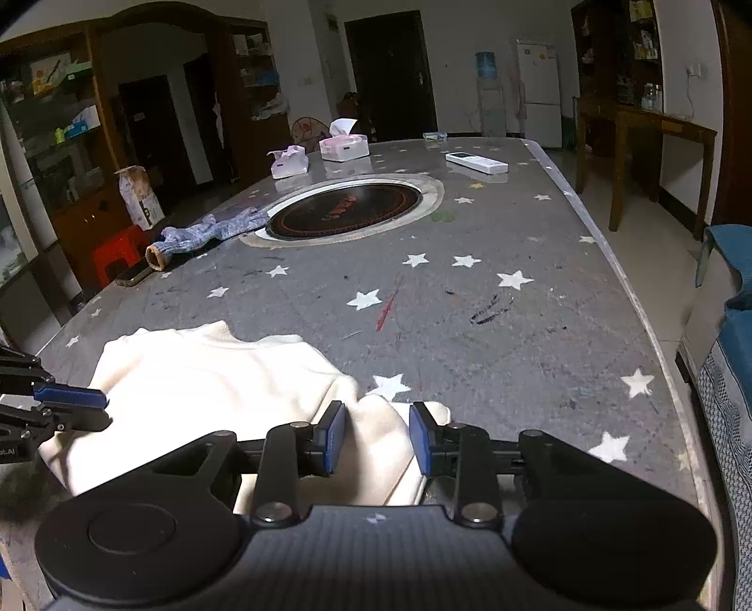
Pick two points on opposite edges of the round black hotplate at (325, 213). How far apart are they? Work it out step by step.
Real size ~ 23.6 cm
Edges: (266, 227), (420, 191)
Size in the image = sqrt((420 - 266)**2 + (227 - 191)**2) = 158 px
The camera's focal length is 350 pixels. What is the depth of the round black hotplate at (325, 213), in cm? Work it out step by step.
Depth = focal length * real size / size in the image = 350 * 23.6 / 158 = 52.3 cm
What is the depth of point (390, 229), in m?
0.393
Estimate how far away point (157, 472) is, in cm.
6.1
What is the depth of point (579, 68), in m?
2.929
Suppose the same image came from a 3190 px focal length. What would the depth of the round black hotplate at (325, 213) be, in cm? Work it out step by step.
Depth = focal length * real size / size in the image = 3190 * 23.6 / 158 = 476.5 cm
